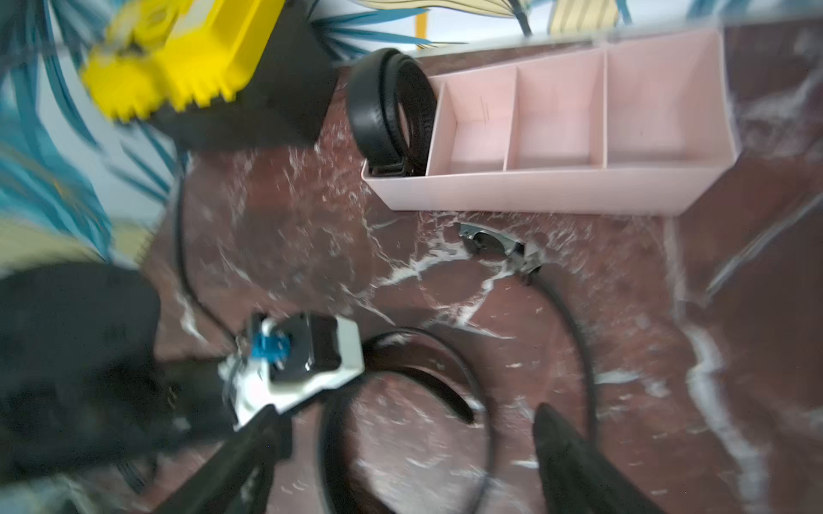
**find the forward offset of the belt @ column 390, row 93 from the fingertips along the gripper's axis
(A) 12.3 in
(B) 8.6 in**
(B)

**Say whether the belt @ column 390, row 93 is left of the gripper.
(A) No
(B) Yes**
(B)

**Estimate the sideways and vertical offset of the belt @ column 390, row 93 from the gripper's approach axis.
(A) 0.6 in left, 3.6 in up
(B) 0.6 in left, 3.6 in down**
(A)

